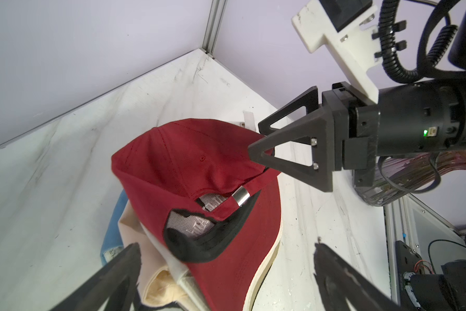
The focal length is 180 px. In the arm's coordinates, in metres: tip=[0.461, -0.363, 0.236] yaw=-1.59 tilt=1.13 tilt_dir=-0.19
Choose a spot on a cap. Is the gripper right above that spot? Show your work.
Cap: at (204, 199)
Spot straight below the gripper: (180, 278)
Offset right in the picture ≈ 0.008 m
Offset up in the picture ≈ 0.080 m
Picture right, in the arm's axes = (cos(yaw), sin(yaw)) = (cos(-1.59), sin(-1.59)) = (-0.019, -1.000)
Picture up, in the arm's axes = (-sin(yaw), cos(yaw)) = (1.000, -0.019)
Move = offset right × picture right + offset up × picture up = 0.008 × (-0.019, -1.000) + 0.080 × (1.000, -0.019) = (0.080, -0.010) m
New position = tip + move = (0.461, -0.363) + (0.080, -0.010) = (0.541, -0.373) m
Distance to move = √(0.080² + (-0.010)²) = 0.081 m
Lined up (within 0.02 m)? 0.081 ≥ 0.02, so no
